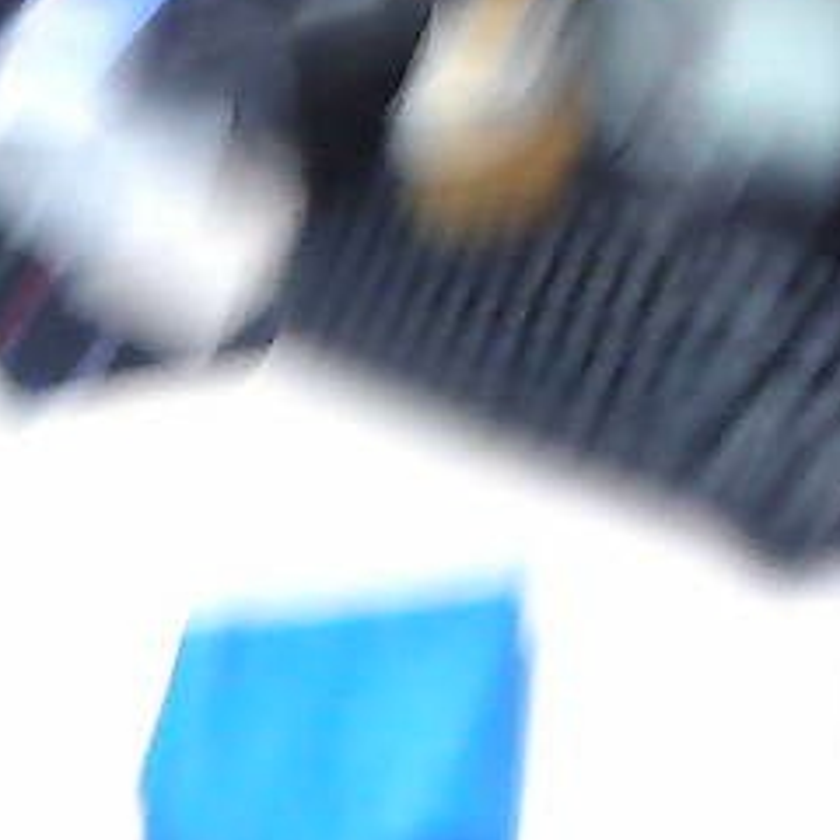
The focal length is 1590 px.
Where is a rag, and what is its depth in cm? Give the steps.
Pixel: (337, 740)
Endpoints: (152, 743), (523, 743)
Size in pixels = 523 - 152 = 371 px
True size ≈ 14.7 cm
Depth = focal length · true size / size in pixels = 1590 · 14.7 / 371 = 63.0 cm
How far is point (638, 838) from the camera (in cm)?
56.7
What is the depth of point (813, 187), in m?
0.828
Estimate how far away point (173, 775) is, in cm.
60.2
